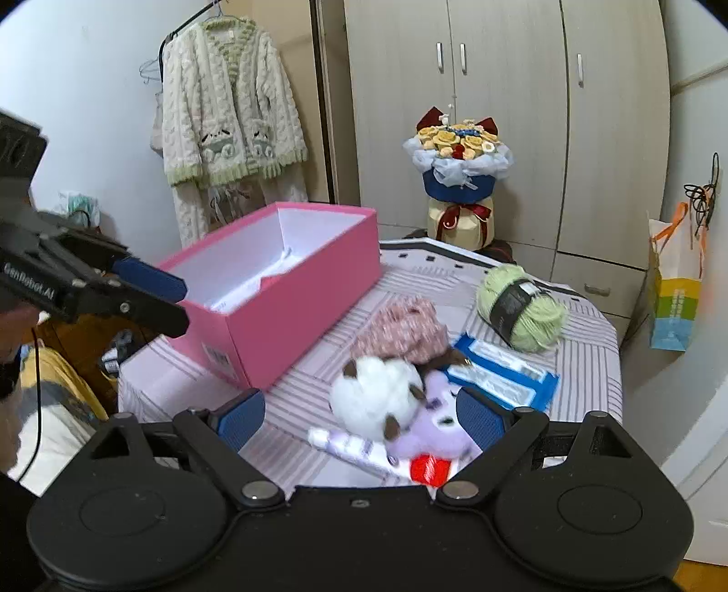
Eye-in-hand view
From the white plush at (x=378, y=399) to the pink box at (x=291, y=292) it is 15.3 cm.
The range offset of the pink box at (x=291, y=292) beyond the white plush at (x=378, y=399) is 8.5 cm.
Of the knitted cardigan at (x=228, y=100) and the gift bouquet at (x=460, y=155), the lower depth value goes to the gift bouquet.
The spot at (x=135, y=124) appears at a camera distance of 116.4 cm.
